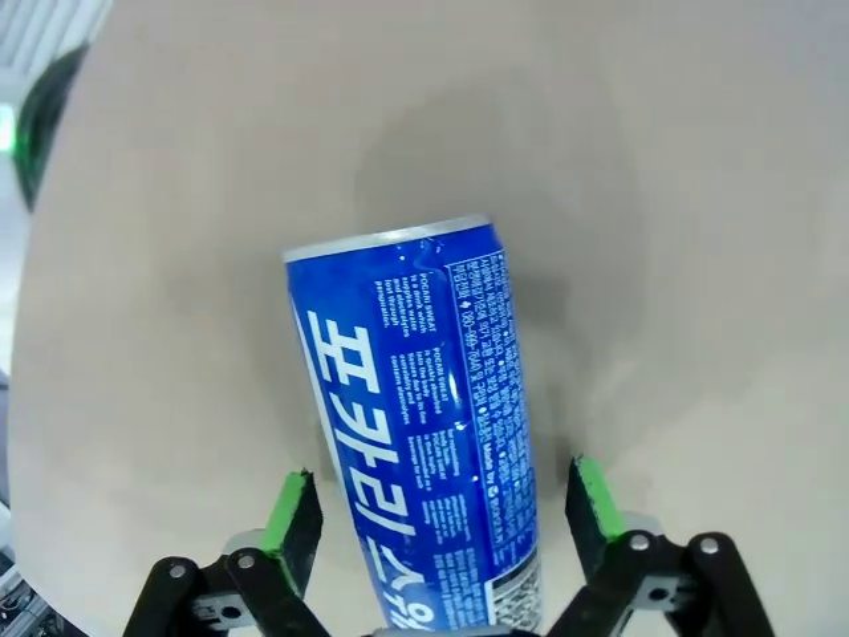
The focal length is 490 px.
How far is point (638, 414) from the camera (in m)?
0.152
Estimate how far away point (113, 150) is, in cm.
14.0
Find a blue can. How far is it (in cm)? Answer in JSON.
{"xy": [418, 400], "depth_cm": 9.8}
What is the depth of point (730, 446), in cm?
15.3
